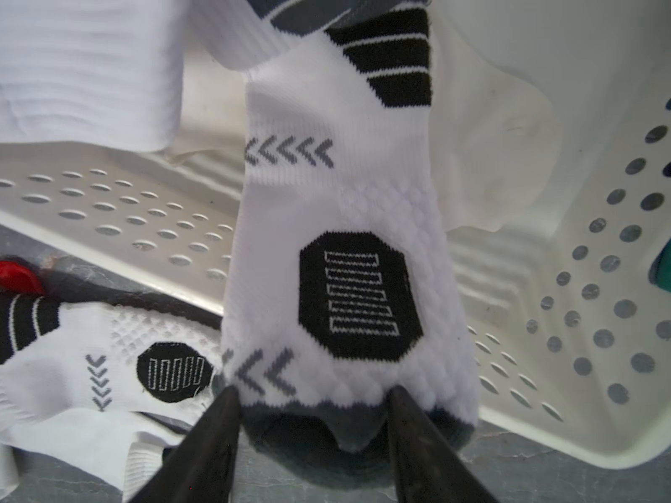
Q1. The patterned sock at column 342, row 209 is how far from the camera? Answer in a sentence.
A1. The distance between the camera and the patterned sock at column 342, row 209 comes out to 0.121 m.

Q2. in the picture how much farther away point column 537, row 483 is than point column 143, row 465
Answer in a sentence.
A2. Point column 537, row 483 is more remote from the camera than point column 143, row 465 by 0.031 m.

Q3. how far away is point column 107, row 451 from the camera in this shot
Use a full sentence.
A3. The distance between the camera and point column 107, row 451 comes out to 0.212 m.

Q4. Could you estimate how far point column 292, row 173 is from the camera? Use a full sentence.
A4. The distance between the camera and point column 292, row 173 comes out to 0.125 m.

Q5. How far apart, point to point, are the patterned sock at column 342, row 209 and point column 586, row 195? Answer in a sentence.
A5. The real-world distance between the patterned sock at column 342, row 209 and point column 586, row 195 is approximately 0.138 m.

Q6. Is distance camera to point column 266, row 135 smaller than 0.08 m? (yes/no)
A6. no

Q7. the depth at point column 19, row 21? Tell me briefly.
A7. Point column 19, row 21 is at a depth of 0.066 m.

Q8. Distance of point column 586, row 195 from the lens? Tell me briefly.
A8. The depth at point column 586, row 195 is 0.163 m.

